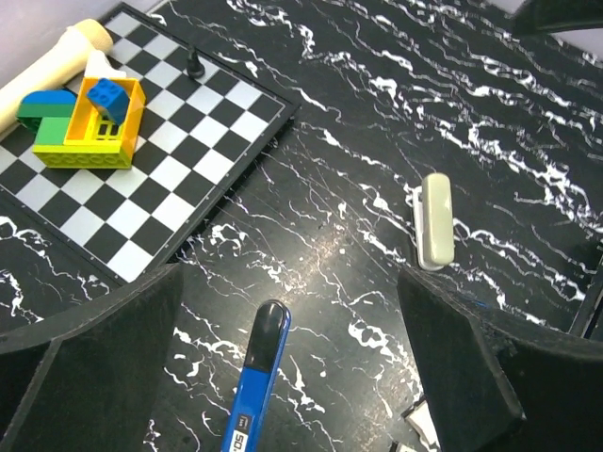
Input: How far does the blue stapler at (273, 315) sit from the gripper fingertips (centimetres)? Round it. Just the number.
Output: 20
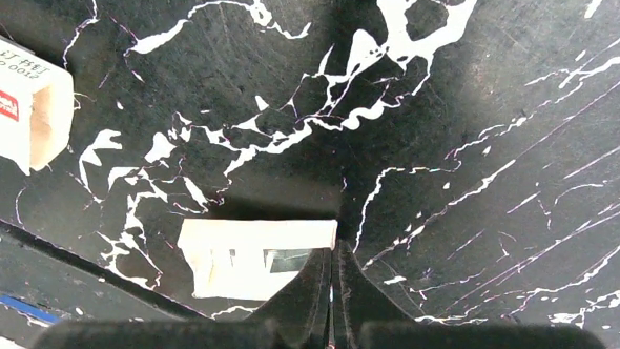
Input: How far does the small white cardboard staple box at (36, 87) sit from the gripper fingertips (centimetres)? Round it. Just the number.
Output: 10
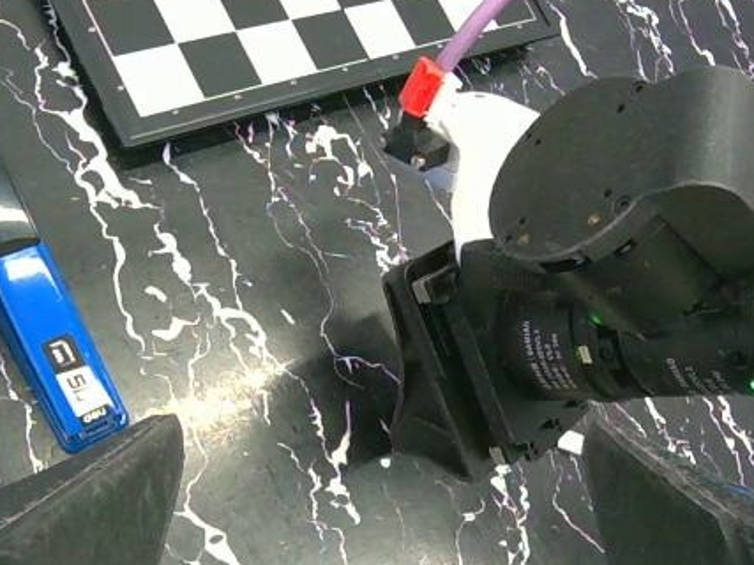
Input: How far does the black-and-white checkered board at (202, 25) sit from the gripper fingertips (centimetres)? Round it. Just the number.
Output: 32
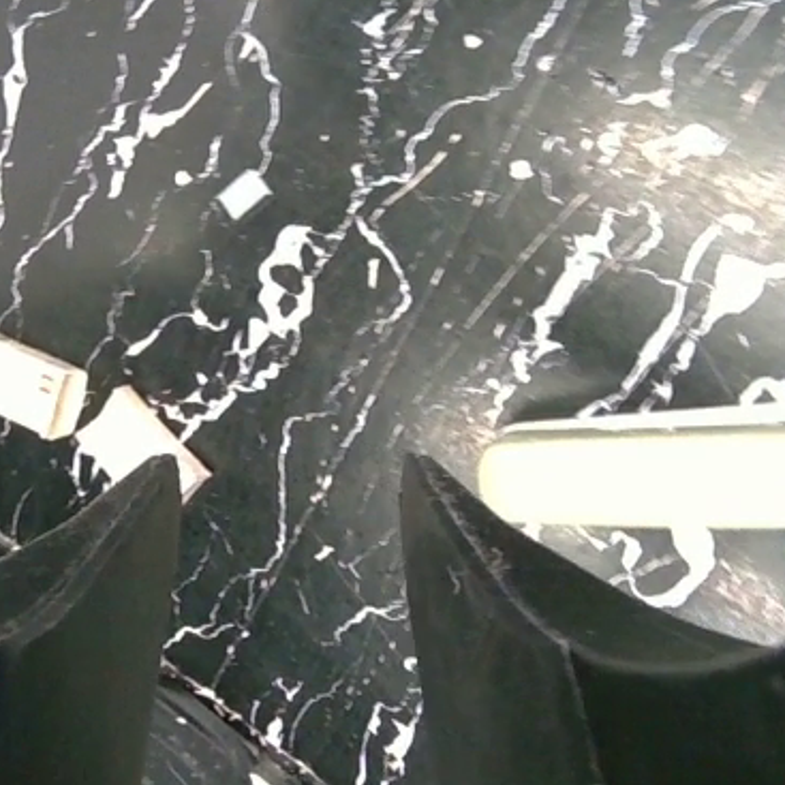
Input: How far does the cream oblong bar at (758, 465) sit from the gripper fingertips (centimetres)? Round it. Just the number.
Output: 15
